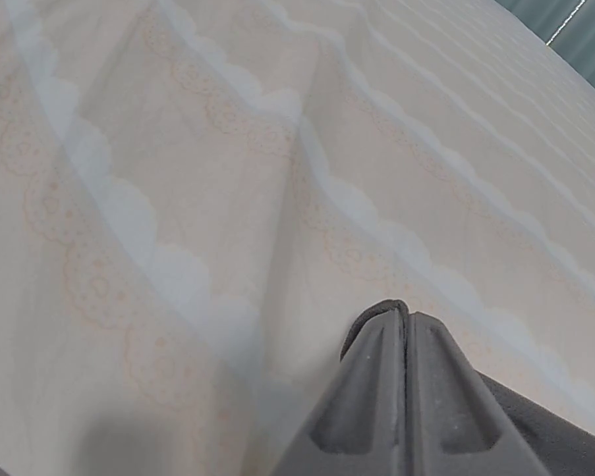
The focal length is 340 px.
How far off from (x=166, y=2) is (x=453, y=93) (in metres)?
0.21

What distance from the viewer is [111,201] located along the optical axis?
0.355 feet

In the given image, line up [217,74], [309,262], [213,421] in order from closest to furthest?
[213,421] → [309,262] → [217,74]

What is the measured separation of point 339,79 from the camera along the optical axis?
7.19 inches

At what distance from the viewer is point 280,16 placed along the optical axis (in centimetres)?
20.0

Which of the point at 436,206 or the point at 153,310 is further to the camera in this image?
the point at 436,206

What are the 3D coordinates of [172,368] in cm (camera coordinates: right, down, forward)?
(-3.3, 3.4, 9.2)

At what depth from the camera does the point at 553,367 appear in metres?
0.12

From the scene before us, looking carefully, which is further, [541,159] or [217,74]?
[541,159]

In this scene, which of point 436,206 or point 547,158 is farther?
point 547,158

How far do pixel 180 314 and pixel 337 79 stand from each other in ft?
0.49

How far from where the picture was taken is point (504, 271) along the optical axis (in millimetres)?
146

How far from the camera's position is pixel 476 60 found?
30.7 centimetres

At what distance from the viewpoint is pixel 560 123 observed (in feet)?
1.01

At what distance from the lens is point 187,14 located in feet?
0.55

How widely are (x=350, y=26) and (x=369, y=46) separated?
0.090ft

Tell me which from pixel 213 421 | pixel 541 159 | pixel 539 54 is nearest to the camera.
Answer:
pixel 213 421

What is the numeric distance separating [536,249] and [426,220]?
0.08m

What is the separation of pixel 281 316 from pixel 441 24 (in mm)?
403

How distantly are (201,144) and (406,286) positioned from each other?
0.307ft

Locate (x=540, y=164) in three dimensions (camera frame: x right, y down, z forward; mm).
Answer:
(191, -51, 222)

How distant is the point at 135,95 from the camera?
5.15 inches

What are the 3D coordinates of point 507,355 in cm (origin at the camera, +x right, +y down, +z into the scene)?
(8.0, 5.3, 12.2)
